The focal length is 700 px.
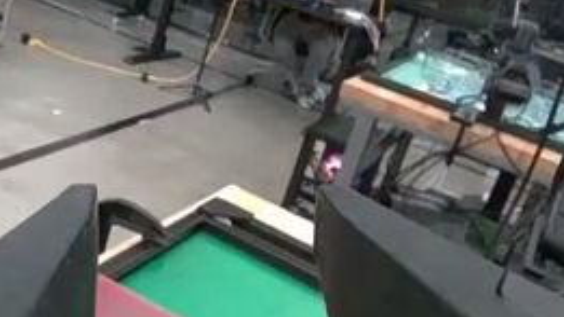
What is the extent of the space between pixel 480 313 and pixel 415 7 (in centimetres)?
503.9

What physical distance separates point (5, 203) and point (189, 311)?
180.5cm

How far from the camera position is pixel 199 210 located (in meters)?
0.92

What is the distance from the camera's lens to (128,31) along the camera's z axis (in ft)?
16.51

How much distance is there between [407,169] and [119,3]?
288.4 centimetres

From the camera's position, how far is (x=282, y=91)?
16.021 ft

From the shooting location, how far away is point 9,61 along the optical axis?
3652 mm

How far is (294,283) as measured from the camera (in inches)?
33.73

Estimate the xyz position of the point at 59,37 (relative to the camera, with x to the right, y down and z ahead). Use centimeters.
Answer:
(-144.9, -78.5, 436.1)

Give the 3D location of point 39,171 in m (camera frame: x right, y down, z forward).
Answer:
(-0.939, 0.056, 2.618)

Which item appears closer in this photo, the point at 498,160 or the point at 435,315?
the point at 435,315

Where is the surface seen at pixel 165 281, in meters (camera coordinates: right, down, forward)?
(-0.127, 0.132, 0.758)

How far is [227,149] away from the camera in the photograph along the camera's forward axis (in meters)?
3.53

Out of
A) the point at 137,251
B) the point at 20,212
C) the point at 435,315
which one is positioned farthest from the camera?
the point at 20,212

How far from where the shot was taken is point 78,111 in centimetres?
332.6

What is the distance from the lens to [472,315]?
2.80 inches

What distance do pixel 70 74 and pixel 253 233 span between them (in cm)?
314.4

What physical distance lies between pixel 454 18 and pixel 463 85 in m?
2.51

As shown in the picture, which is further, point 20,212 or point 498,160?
point 20,212

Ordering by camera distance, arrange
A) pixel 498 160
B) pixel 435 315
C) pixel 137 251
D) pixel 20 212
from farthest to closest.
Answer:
pixel 20 212, pixel 498 160, pixel 137 251, pixel 435 315

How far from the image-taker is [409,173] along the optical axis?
3434 mm

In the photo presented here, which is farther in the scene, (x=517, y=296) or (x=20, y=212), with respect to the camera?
(x=20, y=212)
